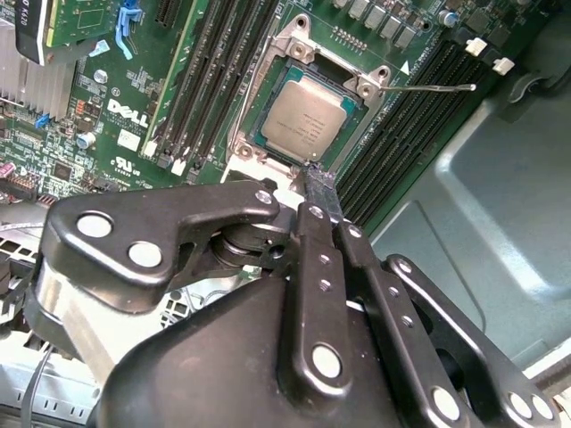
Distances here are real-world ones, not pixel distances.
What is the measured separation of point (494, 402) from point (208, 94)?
0.20m

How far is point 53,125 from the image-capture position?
229mm

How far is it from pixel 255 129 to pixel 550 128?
15.9 centimetres

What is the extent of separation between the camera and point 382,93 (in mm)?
213

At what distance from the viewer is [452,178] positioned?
8.66 inches

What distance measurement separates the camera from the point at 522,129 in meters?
0.19

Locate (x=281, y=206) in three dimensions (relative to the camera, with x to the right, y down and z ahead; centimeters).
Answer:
(-0.1, -0.2, 12.6)

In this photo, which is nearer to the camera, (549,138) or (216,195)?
(216,195)

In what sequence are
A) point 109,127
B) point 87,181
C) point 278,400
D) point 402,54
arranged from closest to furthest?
point 278,400 → point 402,54 → point 109,127 → point 87,181

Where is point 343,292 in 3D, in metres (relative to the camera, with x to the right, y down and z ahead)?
(0.014, 0.019, 0.084)

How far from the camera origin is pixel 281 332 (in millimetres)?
72

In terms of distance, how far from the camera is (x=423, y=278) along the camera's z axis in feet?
0.39

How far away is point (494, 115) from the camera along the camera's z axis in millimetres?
210

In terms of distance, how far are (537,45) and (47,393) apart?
0.39m

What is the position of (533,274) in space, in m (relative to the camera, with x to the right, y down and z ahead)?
(0.104, 0.026, 0.146)

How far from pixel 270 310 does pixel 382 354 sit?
28mm

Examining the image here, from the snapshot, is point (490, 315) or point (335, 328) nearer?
point (335, 328)

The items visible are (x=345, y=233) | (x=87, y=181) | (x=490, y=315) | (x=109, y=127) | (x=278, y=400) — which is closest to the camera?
(x=278, y=400)

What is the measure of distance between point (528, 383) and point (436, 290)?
1.32 inches

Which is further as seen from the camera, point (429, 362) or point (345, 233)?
point (345, 233)

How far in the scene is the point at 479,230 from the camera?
180 mm

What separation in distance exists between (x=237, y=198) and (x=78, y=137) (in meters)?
0.17

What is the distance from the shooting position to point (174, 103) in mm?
214
